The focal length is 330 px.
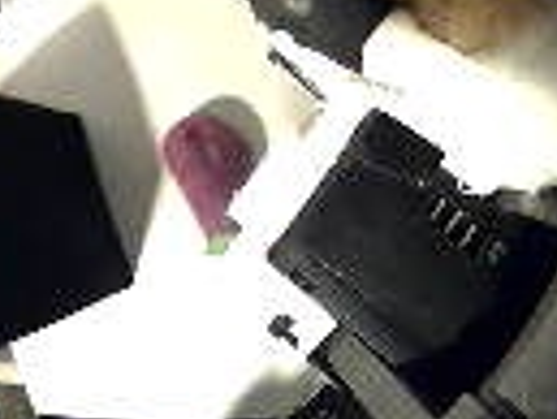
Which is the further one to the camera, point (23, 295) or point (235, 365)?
point (235, 365)

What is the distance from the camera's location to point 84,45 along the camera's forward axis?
395 mm

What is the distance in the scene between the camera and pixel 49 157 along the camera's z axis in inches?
12.31

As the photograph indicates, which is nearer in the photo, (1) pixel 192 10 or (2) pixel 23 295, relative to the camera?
(2) pixel 23 295

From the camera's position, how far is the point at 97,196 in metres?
0.385

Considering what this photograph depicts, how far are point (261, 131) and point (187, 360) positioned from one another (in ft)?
1.025

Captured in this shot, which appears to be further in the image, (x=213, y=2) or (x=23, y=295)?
(x=213, y=2)

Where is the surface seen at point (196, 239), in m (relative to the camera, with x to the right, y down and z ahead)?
(-0.099, 0.038, 0.396)

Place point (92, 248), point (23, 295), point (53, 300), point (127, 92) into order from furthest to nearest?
point (127, 92) → point (92, 248) → point (53, 300) → point (23, 295)

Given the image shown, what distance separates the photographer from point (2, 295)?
199mm

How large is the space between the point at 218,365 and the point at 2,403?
1.379 metres

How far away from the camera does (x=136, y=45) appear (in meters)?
0.387

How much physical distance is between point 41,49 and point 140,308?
0.458 meters

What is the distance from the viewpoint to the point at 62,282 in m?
0.276

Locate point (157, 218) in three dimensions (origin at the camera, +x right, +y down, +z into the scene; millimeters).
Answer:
(-153, 11, 399)

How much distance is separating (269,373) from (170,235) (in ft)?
0.716

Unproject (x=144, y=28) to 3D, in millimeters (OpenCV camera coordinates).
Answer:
(-165, -253, 384)

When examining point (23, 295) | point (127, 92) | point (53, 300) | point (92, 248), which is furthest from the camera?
point (127, 92)

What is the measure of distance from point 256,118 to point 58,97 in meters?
0.314

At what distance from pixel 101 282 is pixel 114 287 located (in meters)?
0.025

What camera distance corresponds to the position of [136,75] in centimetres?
39.0

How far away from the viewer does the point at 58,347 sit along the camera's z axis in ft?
1.431

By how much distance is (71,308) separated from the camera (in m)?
0.277
